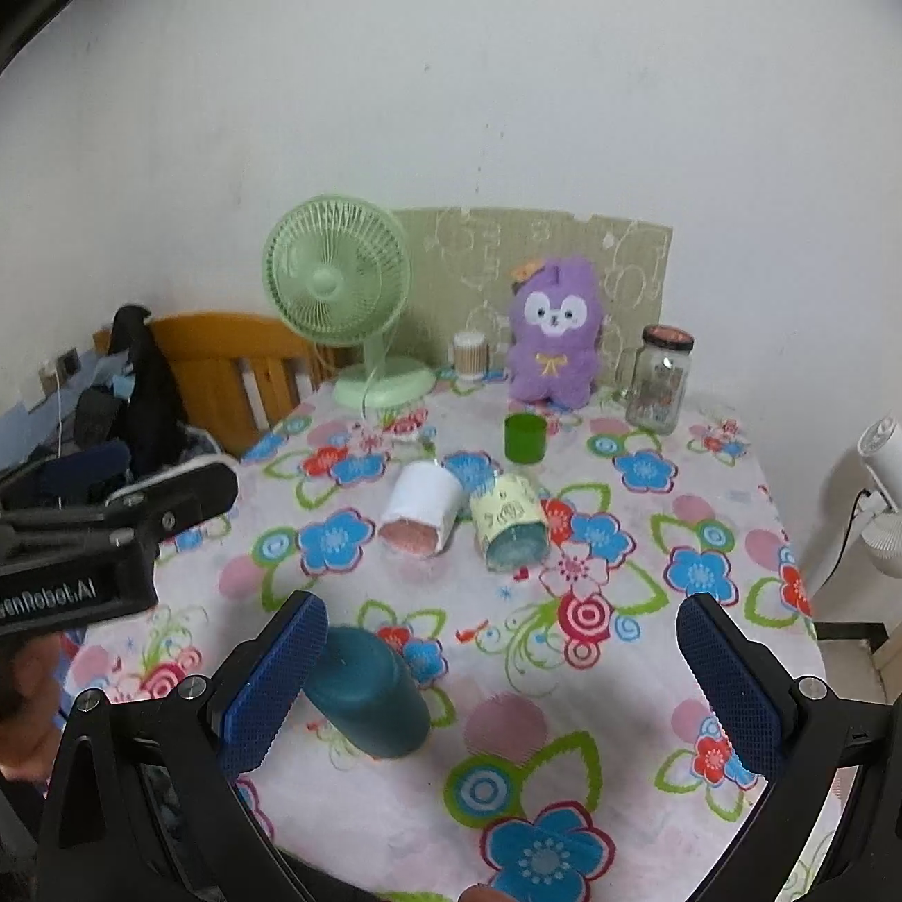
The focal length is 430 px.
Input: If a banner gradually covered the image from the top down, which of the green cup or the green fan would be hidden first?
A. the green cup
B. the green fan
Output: B
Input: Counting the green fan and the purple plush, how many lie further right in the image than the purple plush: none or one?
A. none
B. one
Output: A
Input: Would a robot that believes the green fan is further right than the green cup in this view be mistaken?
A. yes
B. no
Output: A
